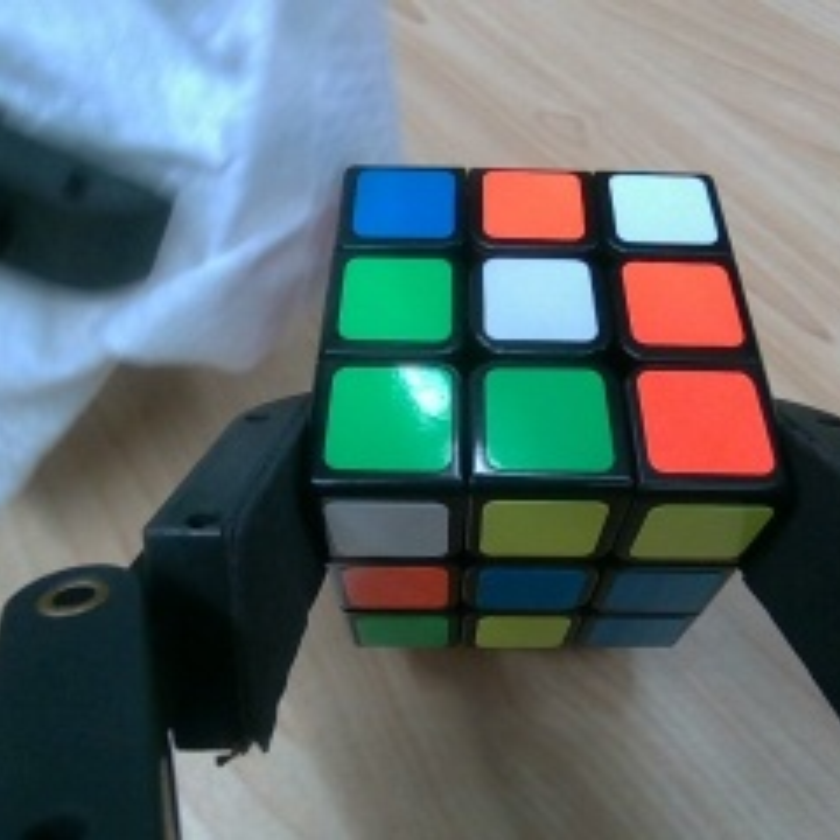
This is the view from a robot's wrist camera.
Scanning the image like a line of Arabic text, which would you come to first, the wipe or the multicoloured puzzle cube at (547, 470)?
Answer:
the multicoloured puzzle cube
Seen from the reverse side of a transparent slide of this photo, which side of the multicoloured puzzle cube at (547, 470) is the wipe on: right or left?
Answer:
right
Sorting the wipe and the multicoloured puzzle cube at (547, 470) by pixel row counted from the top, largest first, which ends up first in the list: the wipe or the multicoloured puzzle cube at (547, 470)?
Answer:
the multicoloured puzzle cube
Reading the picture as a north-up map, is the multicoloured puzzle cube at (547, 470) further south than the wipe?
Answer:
yes
